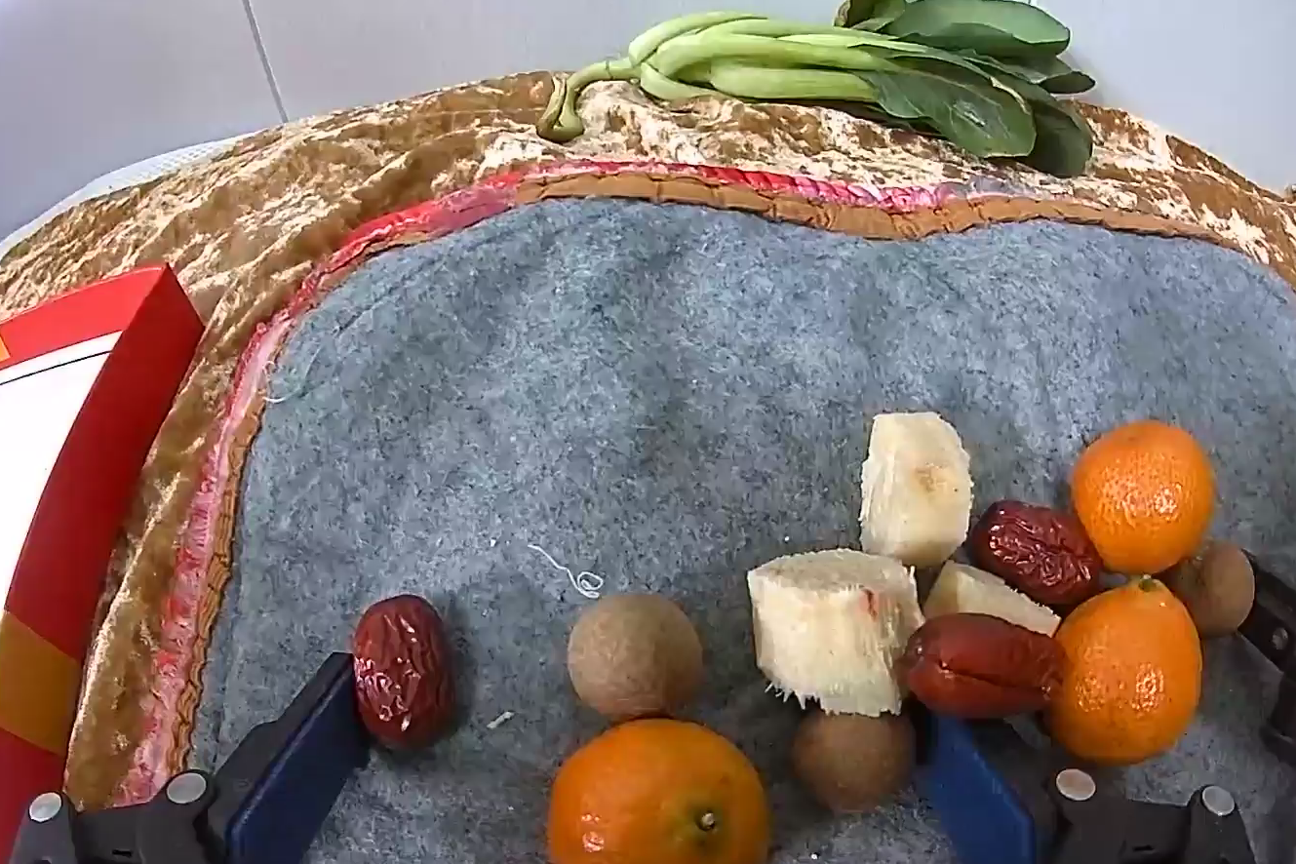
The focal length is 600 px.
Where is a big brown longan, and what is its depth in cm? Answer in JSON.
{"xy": [634, 654], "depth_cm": 8.8}
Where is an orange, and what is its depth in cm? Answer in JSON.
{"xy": [658, 823], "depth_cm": 7.0}
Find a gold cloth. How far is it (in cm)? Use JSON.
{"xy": [271, 204], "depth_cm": 18.5}
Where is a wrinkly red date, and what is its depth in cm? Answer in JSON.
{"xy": [403, 669], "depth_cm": 9.2}
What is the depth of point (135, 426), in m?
0.12
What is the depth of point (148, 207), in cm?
20.1
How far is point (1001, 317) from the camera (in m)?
0.13
